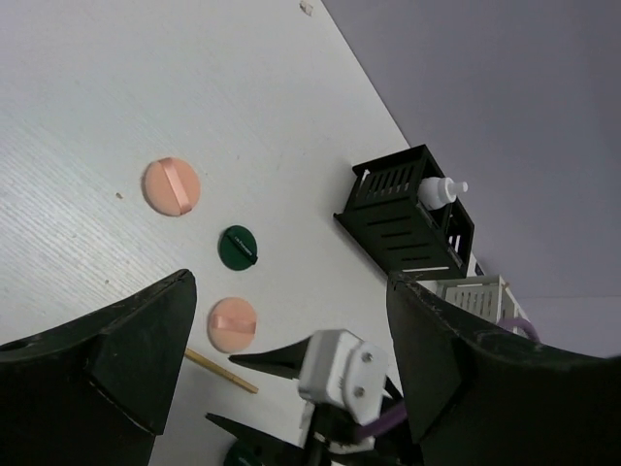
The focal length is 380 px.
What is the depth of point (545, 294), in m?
0.978
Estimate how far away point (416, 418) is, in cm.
10.9
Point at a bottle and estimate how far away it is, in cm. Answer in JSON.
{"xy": [437, 191], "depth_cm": 50.1}
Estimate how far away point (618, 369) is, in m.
0.041
